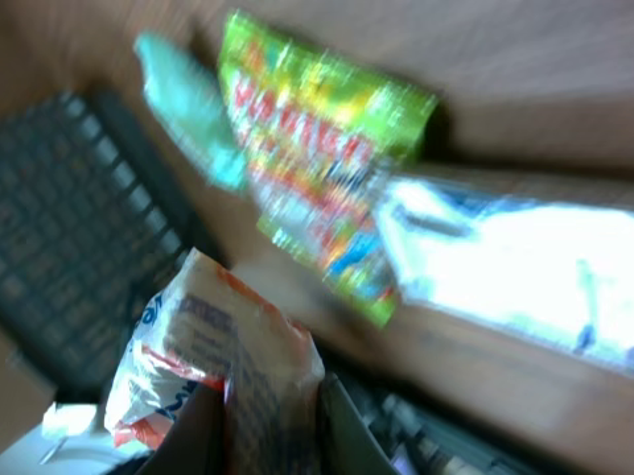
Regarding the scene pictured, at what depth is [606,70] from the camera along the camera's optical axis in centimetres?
13.8

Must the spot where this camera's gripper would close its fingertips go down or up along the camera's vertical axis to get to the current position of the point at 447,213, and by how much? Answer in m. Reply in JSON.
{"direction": "up", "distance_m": 0.044}

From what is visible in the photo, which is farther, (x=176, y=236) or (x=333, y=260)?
(x=176, y=236)

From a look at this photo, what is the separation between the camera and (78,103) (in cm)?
49.3

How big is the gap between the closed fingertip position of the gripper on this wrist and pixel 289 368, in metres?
0.017

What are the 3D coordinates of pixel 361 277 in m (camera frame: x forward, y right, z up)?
(0.284, 0.028, -0.026)

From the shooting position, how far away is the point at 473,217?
16.9 centimetres

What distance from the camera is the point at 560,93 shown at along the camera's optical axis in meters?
0.151

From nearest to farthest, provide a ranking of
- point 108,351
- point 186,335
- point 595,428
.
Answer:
point 186,335, point 595,428, point 108,351

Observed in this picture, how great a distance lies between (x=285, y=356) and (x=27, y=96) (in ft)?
3.019

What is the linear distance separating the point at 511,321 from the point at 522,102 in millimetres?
98

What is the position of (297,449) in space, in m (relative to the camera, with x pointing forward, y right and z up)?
(0.078, -0.004, -0.039)

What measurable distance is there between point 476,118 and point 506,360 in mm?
160

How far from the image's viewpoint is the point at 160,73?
28.8 centimetres

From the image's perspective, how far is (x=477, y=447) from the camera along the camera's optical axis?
1.138 ft

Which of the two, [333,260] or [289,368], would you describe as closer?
[289,368]

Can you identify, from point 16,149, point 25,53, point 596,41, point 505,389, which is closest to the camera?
point 596,41

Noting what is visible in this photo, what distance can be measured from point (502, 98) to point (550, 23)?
0.100 feet

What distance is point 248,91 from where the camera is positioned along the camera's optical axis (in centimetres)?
25.0

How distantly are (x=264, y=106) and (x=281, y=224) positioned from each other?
0.301 feet

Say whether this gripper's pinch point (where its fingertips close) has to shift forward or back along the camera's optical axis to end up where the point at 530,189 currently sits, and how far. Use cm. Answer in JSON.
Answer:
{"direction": "forward", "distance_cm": 6.4}

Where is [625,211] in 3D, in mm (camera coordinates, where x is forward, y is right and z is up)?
(135, 91, 8)

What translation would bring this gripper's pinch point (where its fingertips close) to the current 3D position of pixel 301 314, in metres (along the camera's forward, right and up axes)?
(0.409, -0.010, -0.056)

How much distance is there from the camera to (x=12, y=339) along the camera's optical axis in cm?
43.6

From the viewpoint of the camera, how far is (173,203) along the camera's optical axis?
1.837 feet

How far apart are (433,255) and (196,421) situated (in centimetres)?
15.5

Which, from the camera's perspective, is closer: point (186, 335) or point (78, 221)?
point (186, 335)
